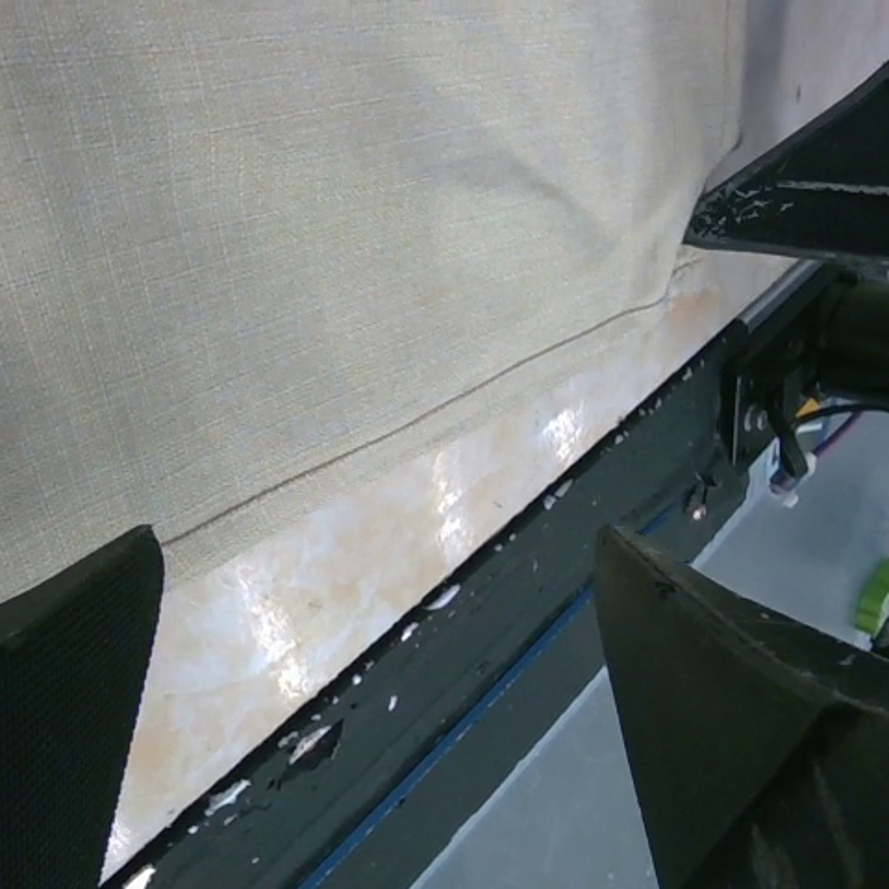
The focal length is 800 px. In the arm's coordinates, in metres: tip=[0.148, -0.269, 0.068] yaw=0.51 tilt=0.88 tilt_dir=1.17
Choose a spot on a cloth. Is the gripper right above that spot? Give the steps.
Cloth: pixel (67, 269)
Where the gripper would land: (209, 461)
Gap right in the image ~ -0.028 m
Gap up in the image ~ 0.048 m
Image right, in the arm's axes = (cos(yaw), sin(yaw)) = (cos(0.51), sin(0.51)) = (0.873, 0.488)
Image up, in the arm's axes = (-sin(yaw), cos(yaw)) = (-0.488, 0.873)
Move = gap right * image right + gap up * image up = -0.028 * (0.873, 0.488) + 0.048 * (-0.488, 0.873) = (-0.048, 0.028) m
Goal = tip + move = (0.148, -0.269) + (-0.048, 0.028) = (0.100, -0.241) m
Distance to move = sqrt((-0.048)**2 + 0.028**2) = 0.056 m
Lined up (within 0.02 m)? 0.056 >= 0.02, so no
